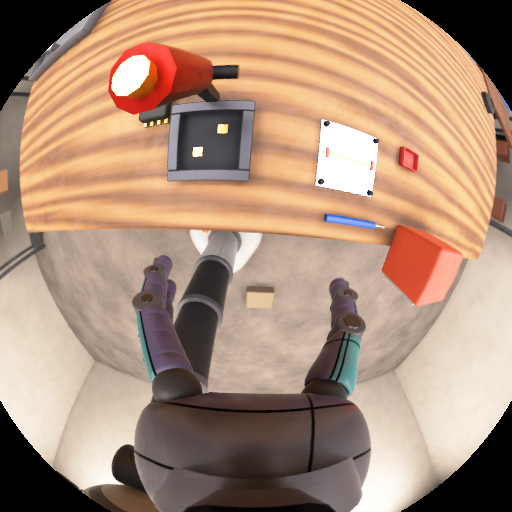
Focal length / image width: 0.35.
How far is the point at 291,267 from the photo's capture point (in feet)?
4.409

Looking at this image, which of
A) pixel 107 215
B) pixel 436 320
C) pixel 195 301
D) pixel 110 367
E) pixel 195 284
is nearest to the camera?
pixel 107 215

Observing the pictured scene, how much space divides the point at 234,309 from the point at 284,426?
157.6cm

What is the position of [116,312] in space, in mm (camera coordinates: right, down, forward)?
(-1658, 672, 1572)

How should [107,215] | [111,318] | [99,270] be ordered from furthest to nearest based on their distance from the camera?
[111,318] → [99,270] → [107,215]

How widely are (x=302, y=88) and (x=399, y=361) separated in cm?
473.1

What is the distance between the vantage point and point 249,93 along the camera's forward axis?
212mm

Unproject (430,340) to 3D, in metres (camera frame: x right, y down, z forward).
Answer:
(3.528, 1.709, 2.021)

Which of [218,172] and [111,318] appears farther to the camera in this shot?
[111,318]

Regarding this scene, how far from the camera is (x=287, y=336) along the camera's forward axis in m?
1.714

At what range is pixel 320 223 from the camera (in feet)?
1.053

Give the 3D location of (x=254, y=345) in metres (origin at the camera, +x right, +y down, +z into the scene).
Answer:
(-0.016, 0.978, 1.768)

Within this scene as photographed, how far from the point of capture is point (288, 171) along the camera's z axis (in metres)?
0.278

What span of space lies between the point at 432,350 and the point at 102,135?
15.482 feet

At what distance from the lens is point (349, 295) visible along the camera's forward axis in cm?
7.7

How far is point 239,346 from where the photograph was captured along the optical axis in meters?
1.772

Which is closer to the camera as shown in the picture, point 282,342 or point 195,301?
point 195,301

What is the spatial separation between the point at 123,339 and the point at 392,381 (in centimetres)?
544.0

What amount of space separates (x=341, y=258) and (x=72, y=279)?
3.050 meters

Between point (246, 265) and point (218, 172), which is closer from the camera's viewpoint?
point (218, 172)

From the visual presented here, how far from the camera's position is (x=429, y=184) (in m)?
0.271

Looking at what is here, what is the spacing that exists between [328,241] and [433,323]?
133.12 inches

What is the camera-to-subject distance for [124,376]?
2.368 metres
